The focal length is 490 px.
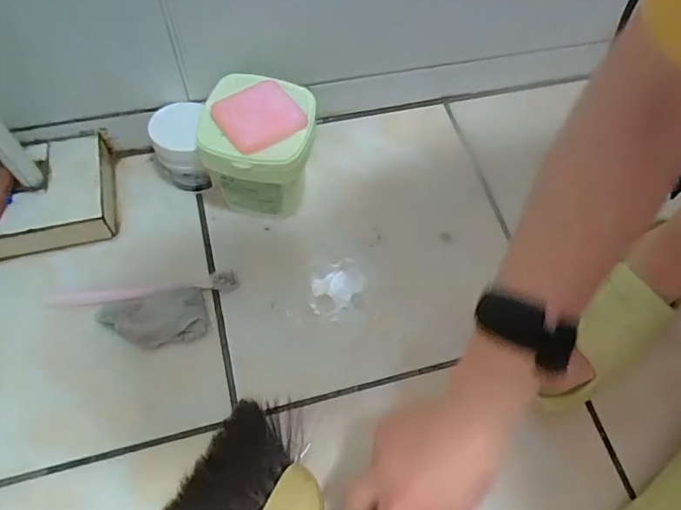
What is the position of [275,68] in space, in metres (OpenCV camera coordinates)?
(-0.066, -0.187, 0.492)

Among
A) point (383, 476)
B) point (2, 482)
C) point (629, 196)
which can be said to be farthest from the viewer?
point (2, 482)

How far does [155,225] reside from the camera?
506 mm

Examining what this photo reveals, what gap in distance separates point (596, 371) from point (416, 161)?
0.295 meters

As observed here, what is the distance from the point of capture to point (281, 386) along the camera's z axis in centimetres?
43.5

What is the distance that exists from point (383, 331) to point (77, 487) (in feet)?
0.941

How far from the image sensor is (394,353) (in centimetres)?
45.8

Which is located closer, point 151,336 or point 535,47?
point 151,336

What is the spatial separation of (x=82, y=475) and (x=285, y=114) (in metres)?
0.341

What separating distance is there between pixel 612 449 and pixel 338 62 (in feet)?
1.437

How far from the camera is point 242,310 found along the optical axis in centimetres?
45.9

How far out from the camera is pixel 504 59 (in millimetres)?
580

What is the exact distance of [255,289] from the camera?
0.470m

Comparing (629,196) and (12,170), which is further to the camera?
(12,170)

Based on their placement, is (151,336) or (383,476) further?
(151,336)

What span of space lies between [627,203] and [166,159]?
387 millimetres

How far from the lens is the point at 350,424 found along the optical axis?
0.423m

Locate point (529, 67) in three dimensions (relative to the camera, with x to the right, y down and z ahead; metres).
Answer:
(0.232, -0.231, 0.601)

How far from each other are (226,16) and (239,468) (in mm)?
373

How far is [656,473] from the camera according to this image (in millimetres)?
411

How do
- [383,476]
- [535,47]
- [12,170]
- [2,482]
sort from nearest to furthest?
[383,476], [2,482], [12,170], [535,47]

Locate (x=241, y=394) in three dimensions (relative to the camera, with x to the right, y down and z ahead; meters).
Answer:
(-0.086, 0.121, 0.425)

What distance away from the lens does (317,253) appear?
497 millimetres
